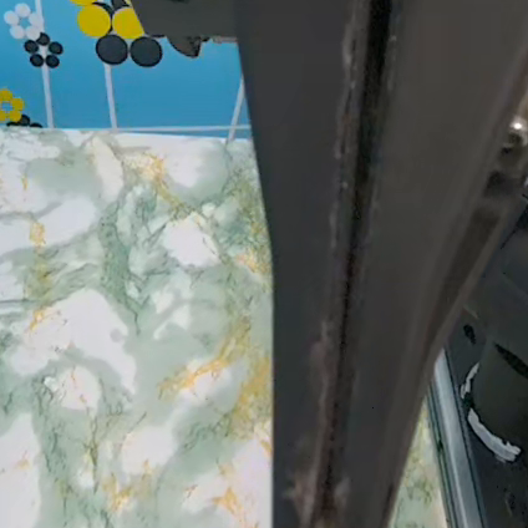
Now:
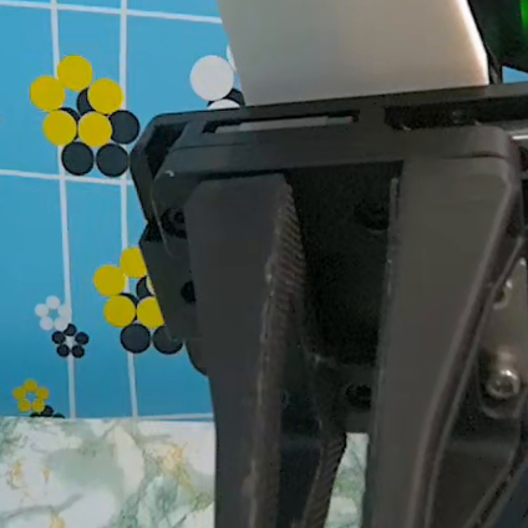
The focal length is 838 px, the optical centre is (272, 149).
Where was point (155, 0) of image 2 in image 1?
out of view
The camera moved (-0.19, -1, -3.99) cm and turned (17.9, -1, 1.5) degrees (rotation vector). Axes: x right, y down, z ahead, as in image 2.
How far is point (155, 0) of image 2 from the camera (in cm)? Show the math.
Same point in image 1: out of view, so can't triangulate
Depth ≈ 65.7 cm
